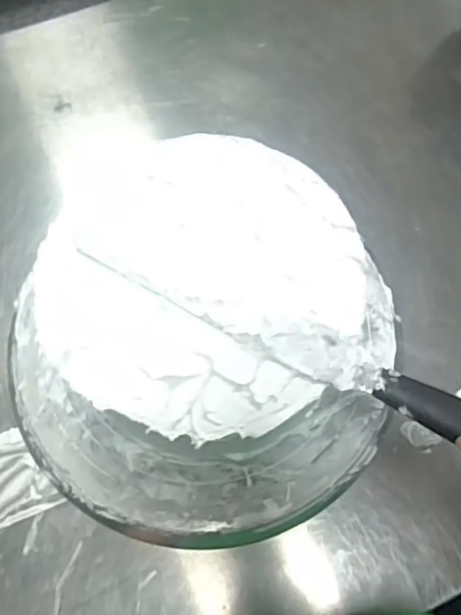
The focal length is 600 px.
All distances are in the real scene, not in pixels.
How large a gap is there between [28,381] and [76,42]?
1.654 ft

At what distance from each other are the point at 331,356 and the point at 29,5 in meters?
1.807

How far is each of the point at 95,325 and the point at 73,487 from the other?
13.4 cm

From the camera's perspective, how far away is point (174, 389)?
341 mm

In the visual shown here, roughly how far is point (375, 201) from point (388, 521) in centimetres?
32.6

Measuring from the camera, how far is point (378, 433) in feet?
1.413

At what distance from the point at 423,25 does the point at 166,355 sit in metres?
0.637

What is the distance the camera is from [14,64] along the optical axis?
0.734 meters

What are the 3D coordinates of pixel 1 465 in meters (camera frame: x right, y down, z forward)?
(-0.207, 0.142, 0.556)

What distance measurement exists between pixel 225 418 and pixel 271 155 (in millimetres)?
179

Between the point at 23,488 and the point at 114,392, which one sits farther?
the point at 23,488

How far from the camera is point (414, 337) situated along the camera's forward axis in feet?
1.961

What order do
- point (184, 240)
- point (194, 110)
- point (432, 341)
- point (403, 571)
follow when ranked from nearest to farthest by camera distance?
1. point (184, 240)
2. point (403, 571)
3. point (432, 341)
4. point (194, 110)

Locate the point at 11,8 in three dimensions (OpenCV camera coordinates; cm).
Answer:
(-65.2, -89.0, 173.4)

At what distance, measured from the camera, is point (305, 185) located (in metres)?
0.389

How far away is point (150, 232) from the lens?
0.378m

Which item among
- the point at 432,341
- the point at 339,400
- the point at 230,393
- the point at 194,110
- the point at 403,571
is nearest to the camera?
the point at 230,393

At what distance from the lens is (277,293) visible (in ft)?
1.169

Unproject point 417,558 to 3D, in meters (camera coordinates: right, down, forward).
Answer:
(0.158, 0.211, 0.522)

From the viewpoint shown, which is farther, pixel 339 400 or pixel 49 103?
pixel 49 103

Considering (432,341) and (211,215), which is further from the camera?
(432,341)

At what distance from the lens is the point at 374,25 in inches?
29.55

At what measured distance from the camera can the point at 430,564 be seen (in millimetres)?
519
